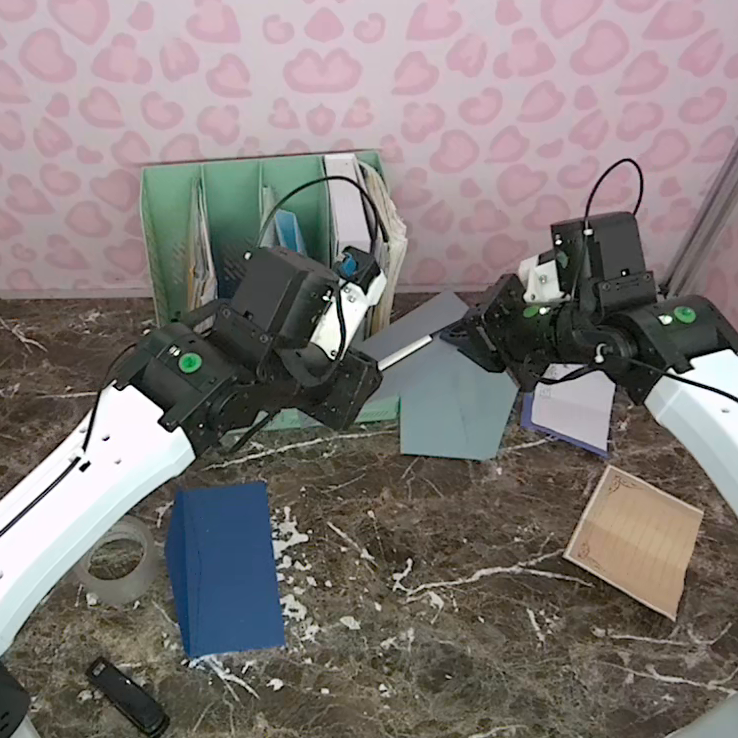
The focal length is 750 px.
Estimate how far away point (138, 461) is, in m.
0.469
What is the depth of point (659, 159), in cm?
109.1
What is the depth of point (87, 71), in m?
0.987
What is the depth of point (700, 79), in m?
0.998
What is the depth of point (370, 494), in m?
0.999
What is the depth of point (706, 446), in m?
0.515
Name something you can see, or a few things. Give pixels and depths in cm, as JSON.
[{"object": "cream lined letter paper", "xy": [639, 538], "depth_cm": 95.5}, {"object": "dark blue envelope", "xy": [225, 580], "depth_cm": 92.1}]
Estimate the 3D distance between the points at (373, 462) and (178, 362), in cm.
58.5
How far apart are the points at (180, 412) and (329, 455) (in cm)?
58.6
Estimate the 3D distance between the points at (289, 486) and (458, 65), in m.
0.601
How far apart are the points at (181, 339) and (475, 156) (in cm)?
73.2
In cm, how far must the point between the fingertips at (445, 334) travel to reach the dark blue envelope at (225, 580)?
40.6
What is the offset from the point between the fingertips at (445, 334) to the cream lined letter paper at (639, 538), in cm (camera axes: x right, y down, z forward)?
28.3, 25.6, 16.1
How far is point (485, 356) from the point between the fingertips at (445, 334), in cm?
8.4
